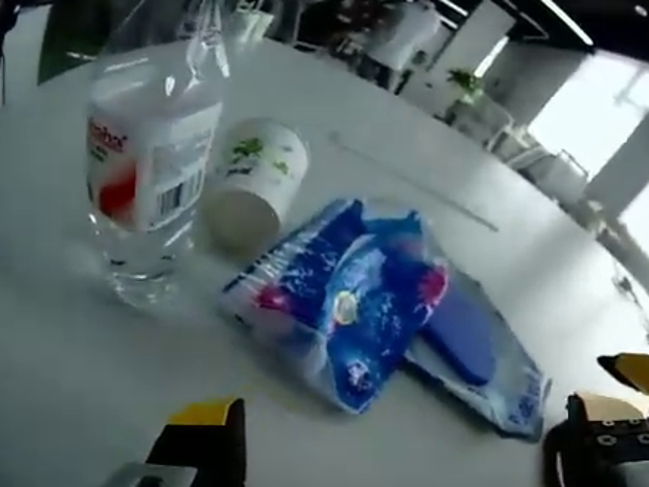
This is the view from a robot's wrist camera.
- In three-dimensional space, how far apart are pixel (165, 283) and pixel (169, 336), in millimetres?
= 35
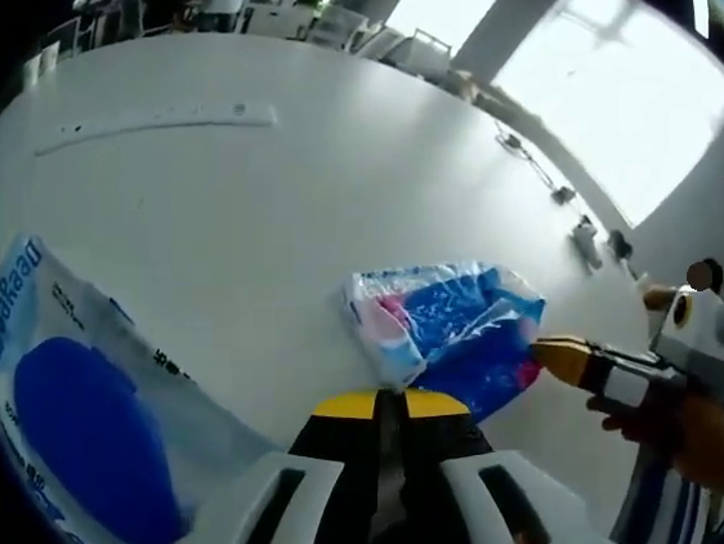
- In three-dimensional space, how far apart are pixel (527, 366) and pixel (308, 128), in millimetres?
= 297
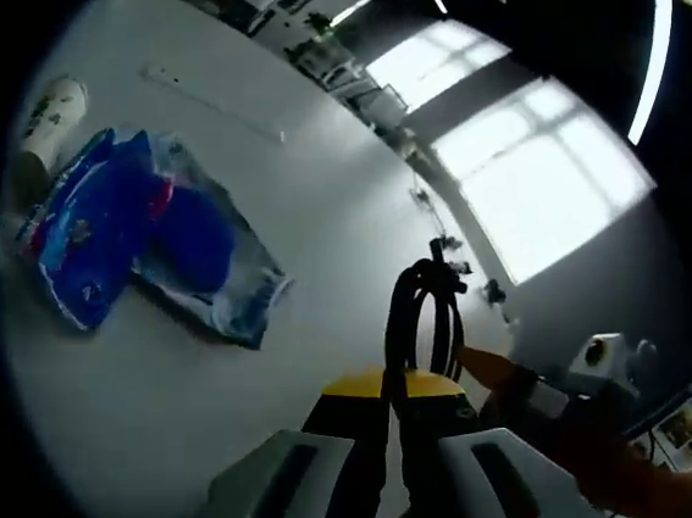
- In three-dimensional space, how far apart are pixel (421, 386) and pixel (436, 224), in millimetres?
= 1060
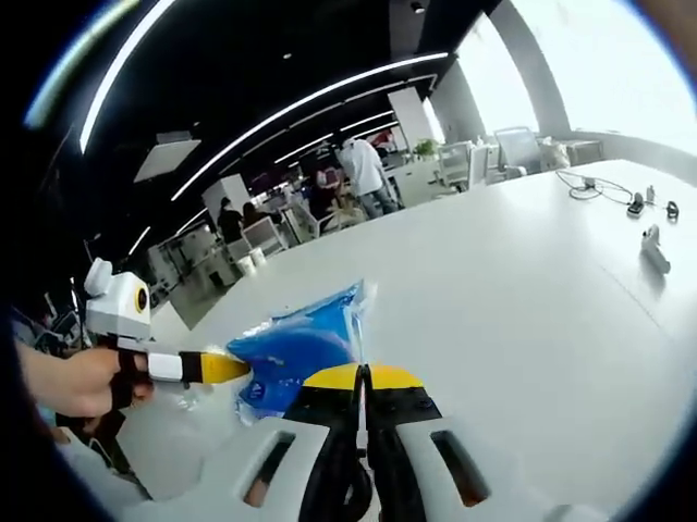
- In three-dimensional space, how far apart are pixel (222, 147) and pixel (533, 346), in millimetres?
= 4914
